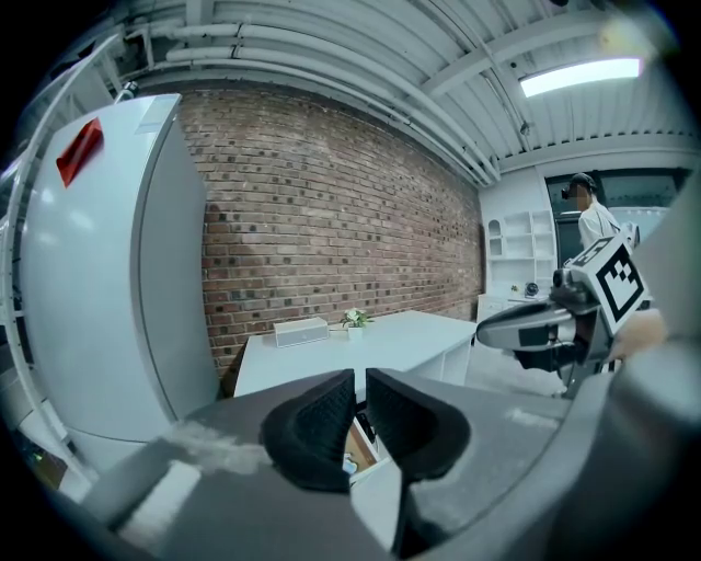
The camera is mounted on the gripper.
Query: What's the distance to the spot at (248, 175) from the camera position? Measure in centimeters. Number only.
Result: 72.4
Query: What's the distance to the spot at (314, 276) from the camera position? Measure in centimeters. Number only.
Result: 95.5
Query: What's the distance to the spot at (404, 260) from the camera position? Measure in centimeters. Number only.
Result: 132.4
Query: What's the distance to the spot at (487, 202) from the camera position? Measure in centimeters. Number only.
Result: 215.9
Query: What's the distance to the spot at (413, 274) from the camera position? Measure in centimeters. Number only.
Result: 138.5
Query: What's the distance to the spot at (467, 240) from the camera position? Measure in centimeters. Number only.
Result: 194.5
